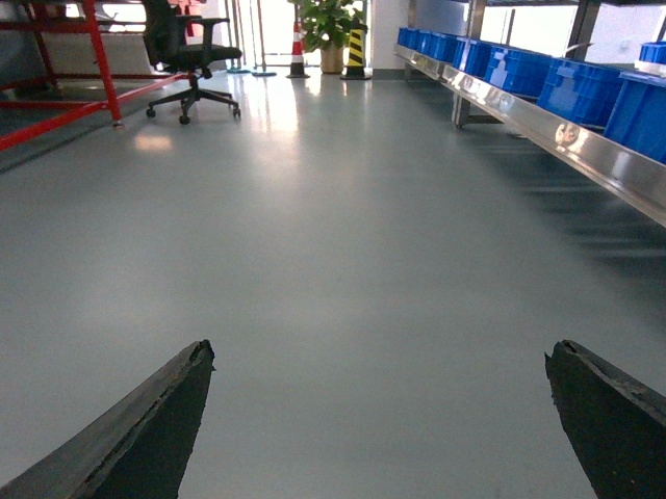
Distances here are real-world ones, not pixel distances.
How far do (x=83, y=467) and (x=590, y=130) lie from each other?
4.542ft

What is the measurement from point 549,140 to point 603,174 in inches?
11.20

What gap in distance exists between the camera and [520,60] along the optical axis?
1552mm

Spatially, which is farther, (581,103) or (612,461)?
(581,103)

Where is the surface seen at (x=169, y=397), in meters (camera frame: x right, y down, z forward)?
(-0.033, 0.027, 0.078)

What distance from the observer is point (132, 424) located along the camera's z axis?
0.231ft

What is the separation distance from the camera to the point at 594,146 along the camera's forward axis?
1.066 metres

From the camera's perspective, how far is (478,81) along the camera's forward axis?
1.872 metres

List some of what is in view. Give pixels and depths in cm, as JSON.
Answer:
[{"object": "steel rack", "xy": [562, 129], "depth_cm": 121.1}]

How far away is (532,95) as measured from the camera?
1.589m

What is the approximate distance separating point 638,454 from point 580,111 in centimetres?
141.2

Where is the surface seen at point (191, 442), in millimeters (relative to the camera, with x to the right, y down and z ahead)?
(-33, 41, 90)

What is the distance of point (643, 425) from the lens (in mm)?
72

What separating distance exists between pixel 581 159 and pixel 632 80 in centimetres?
21.1

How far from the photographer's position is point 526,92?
1.591 m

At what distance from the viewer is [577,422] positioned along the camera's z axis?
3.48 inches

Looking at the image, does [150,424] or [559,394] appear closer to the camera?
[150,424]
